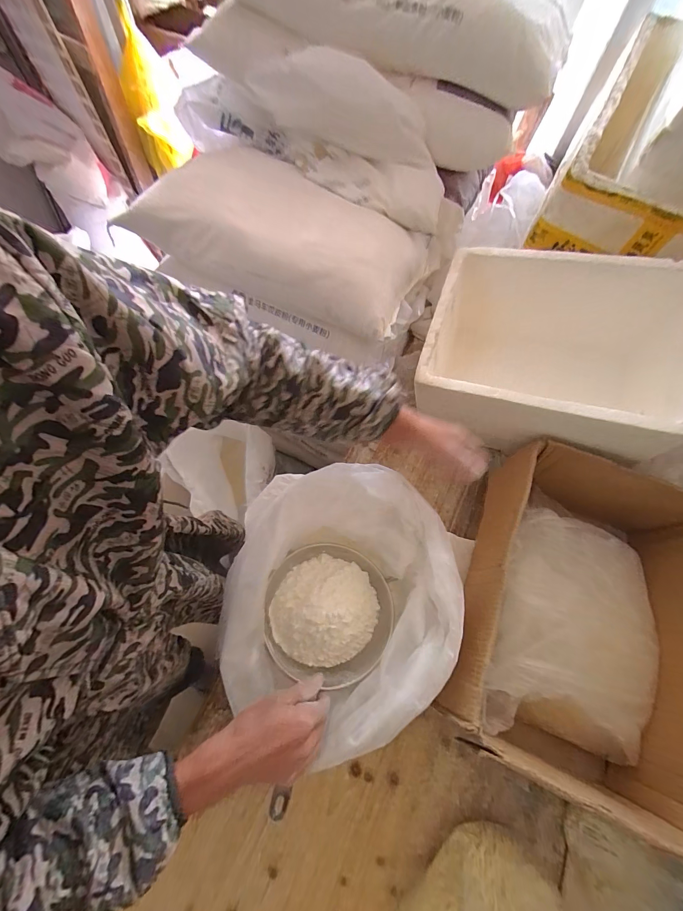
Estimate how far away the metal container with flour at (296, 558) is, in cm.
55.9
